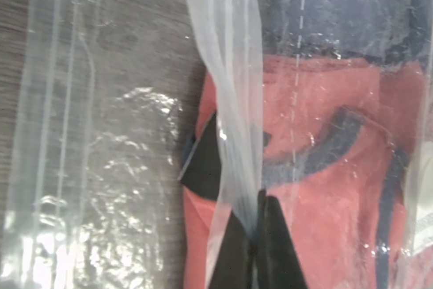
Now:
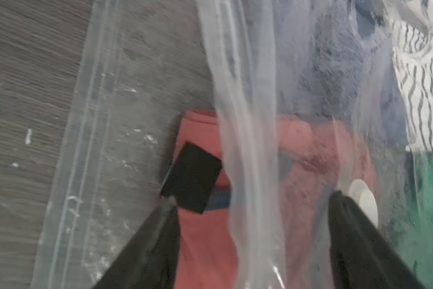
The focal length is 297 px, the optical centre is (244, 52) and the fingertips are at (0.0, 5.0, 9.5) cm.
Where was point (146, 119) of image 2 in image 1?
[154, 69]
